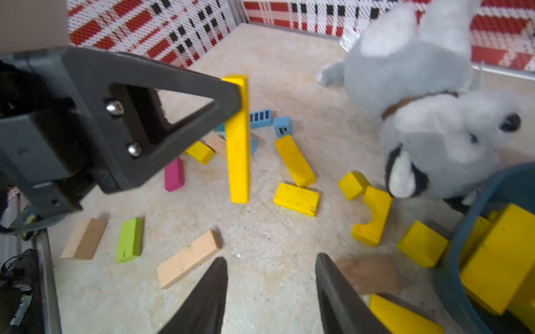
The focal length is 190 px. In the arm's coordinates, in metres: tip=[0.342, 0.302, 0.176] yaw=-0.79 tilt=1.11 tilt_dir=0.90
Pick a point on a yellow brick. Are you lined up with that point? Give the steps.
Yellow brick: at (296, 198)
Where the gripper would land if it went straight down: (302, 293)
Offset right in the picture ~ 0.004 m
Offset up in the picture ~ 0.105 m
Picture right, in the arm's axes = (cos(yaw), sin(yaw)) = (cos(-0.79), sin(-0.79)) = (0.704, -0.710)
Picture up, in the arm's axes = (-sin(yaw), cos(yaw)) = (0.710, 0.704)
Move = offset right * picture right + offset up * picture up = 0.004 * (0.704, -0.710) + 0.105 * (0.710, 0.704) = (0.077, 0.071) m
Target = tip + move = (0.342, 0.302) + (0.077, 0.071) = (0.419, 0.373) m
Distance to move = sqrt(0.077**2 + 0.071**2) = 0.105 m
Lined up (within 0.02 m)? 0.105 >= 0.02, so no
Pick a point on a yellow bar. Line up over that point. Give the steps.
Yellow bar: at (236, 124)
Where the gripper would land if it went straight down: (302, 293)
Offset right in the picture ~ -0.018 m
Offset up in the picture ~ 0.081 m
Picture right, in the arm's axes = (cos(yaw), sin(yaw)) = (cos(-0.79), sin(-0.79)) = (0.704, -0.710)
Picture up, in the arm's axes = (-sin(yaw), cos(yaw)) = (0.710, 0.704)
Move = offset right * picture right + offset up * picture up = -0.018 * (0.704, -0.710) + 0.081 * (0.710, 0.704) = (0.045, 0.070) m
Target = tip + move = (0.342, 0.302) + (0.045, 0.070) = (0.387, 0.372) m
Distance to move = sqrt(0.045**2 + 0.070**2) = 0.083 m
Lined up already (within 0.02 m)? 0.083 >= 0.02, so no
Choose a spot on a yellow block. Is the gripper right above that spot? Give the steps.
Yellow block: at (301, 172)
Where the gripper would land if it went straight down: (302, 293)
Offset right in the picture ~ 0.016 m
Offset up in the picture ~ 0.144 m
Picture right, in the arm's axes = (cos(yaw), sin(yaw)) = (cos(-0.79), sin(-0.79)) = (0.704, -0.710)
Picture up, in the arm's axes = (-sin(yaw), cos(yaw)) = (0.710, 0.704)
Move = offset right * picture right + offset up * picture up = 0.016 * (0.704, -0.710) + 0.144 * (0.710, 0.704) = (0.114, 0.090) m
Target = tip + move = (0.342, 0.302) + (0.114, 0.090) = (0.456, 0.392) m
Distance to move = sqrt(0.114**2 + 0.090**2) = 0.145 m
Lined up (within 0.02 m)? 0.145 >= 0.02, so no
